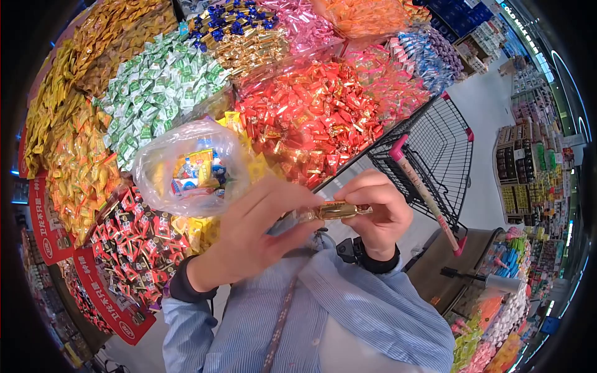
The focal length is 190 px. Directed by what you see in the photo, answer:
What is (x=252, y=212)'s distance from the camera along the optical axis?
129 millimetres

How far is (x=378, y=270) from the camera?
30.5 centimetres

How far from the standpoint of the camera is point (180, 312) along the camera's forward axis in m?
0.20

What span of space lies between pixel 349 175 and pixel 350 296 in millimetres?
1285

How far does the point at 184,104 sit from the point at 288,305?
0.36 metres

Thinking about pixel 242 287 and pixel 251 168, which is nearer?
pixel 242 287

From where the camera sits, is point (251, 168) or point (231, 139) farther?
point (251, 168)

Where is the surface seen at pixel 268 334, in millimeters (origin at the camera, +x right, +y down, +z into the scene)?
(-42, 170, 178)

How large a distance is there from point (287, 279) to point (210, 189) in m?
0.20

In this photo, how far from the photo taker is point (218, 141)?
248 mm

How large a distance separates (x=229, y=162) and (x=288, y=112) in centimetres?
19.4

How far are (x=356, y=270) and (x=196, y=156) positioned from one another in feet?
1.12

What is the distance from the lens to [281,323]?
0.20m

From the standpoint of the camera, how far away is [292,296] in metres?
0.25

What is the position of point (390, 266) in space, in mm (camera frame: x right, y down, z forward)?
(157, 139, 306)

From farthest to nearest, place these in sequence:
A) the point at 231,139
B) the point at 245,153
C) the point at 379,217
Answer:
the point at 245,153
the point at 231,139
the point at 379,217

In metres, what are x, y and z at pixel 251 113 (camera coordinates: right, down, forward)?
(-0.117, -0.175, 0.394)

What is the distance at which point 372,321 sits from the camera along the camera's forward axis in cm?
18.0

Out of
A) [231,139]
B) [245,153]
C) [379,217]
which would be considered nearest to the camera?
[379,217]

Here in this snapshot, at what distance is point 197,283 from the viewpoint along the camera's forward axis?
192mm

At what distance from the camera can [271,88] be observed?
37.1cm

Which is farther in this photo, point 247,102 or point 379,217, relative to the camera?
point 247,102

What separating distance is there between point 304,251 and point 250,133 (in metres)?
0.28
